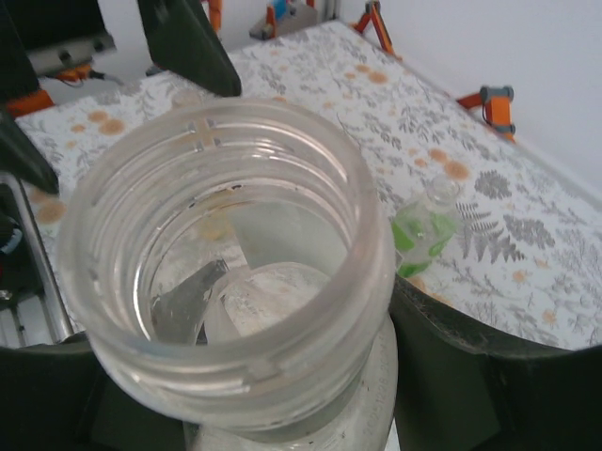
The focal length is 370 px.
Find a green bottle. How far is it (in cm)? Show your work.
Position in the image: (425, 225)
Edge pixels: (403, 206), (445, 244)
Apparent size = √((445 - 403)² + (244 - 206)²) = 57 px
True size ≈ 6.1 cm
Distance from the camera = focal length · true size / apparent size = 370 · 6.1 / 57 = 39.6 cm
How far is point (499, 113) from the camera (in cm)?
67.2
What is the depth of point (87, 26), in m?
0.206
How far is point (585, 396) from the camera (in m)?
0.043
